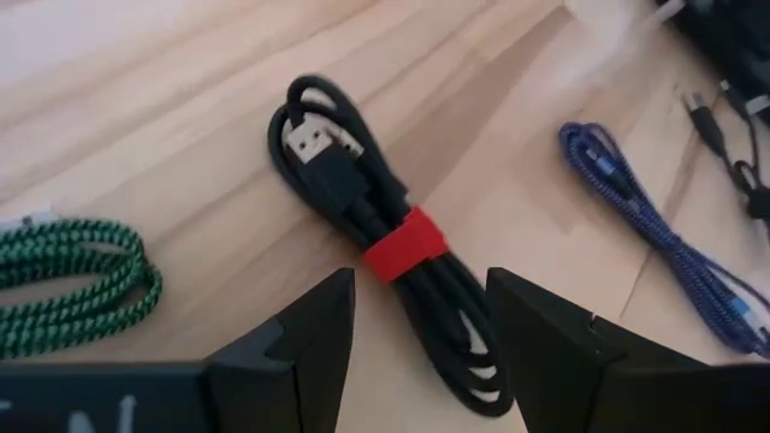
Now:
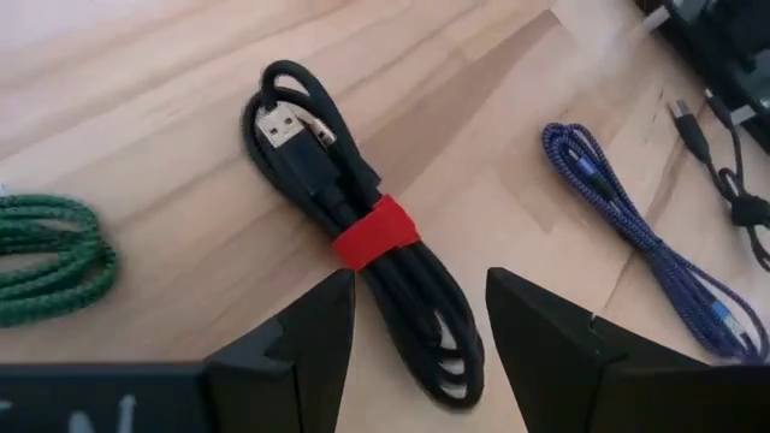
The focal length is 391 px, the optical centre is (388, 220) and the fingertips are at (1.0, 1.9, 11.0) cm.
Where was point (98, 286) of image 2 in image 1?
[145, 306]
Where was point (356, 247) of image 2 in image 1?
[387, 260]
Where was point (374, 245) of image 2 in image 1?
[406, 258]
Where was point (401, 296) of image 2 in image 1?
[432, 307]
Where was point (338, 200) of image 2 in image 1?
[369, 214]
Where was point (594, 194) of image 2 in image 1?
[613, 193]
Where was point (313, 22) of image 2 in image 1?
[333, 29]
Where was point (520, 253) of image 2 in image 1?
[541, 254]
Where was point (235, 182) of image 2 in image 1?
[264, 195]
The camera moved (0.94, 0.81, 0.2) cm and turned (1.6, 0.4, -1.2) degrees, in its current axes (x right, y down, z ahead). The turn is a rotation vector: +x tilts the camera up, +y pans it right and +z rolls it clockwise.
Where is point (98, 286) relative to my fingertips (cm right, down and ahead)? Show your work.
In image 1: (145, 306)
Lens distortion: small
With the camera's turn undone = (145, 306) rotated by (-1.6, -0.4, 1.2) degrees = (138, 313)
Parallax in x = 138 - 98 = 40 px
Pixels from centre = 138 - 388 = -250 px
Depth = (focal length × move right - pixels from centre × move ahead) / parallax = (391 × 0.94 - (-250) × 0.2) / 40 = (367.54 - (-50)) / 40 = 417.54 / 40 = 10.4 cm
Right of the camera = (x - centre x) × depth / focal length = (98 - 388) × 10.4 / 391 = -7.7 cm
Down from the camera = (y - centre y) × depth / focal length = (286 - 220) × 10.4 / 391 = 1.8 cm
Offset = (right, down, depth) - fingertips = (-7.7, 1.8, 10.4) - (1.0, 1.9, 11.0) = (-8.7, -0.1, -0.6) cm
Between the fingers? no
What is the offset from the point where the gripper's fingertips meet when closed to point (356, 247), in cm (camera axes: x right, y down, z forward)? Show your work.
In image 1: (387, 260)
Lens distortion: small
With the camera's turn undone = (387, 260) rotated by (-1.6, -0.4, 1.2) degrees = (383, 271)
Parallax in x = 383 - 356 = 27 px
Pixels from centre = 383 - 388 = -5 px
Depth = (focal length × move right - pixels from centre × move ahead) / parallax = (391 × 0.94 - (-5) × 0.2) / 27 = (367.54 - (-1)) / 27 = 368.54 / 27 = 13.6 cm
Right of the camera = (x - centre x) × depth / focal length = (356 - 388) × 13.6 / 391 = -1.1 cm
Down from the camera = (y - centre y) × depth / focal length = (247 - 220) × 13.6 / 391 = 0.9 cm
Offset = (right, down, depth) - fingertips = (-1.1, 0.9, 13.6) - (1.0, 1.9, 11.0) = (-2.1, -1.0, 2.6) cm
Between the fingers? no
